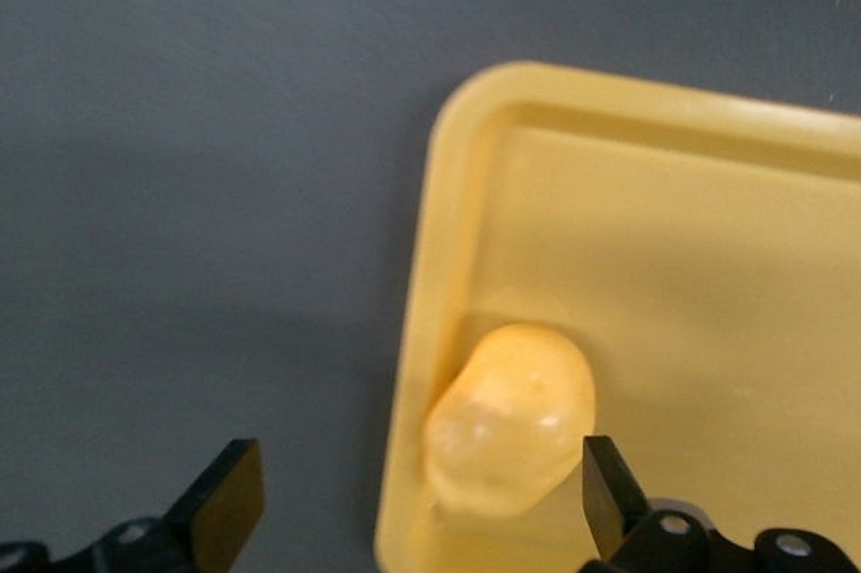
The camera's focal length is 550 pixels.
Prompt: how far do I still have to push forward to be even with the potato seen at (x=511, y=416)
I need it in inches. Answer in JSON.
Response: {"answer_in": 2.3}

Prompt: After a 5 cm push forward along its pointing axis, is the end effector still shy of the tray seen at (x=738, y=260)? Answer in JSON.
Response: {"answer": true}

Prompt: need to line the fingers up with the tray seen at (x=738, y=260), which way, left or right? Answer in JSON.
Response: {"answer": "right"}

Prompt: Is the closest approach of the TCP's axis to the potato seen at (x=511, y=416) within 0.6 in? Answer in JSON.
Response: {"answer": false}

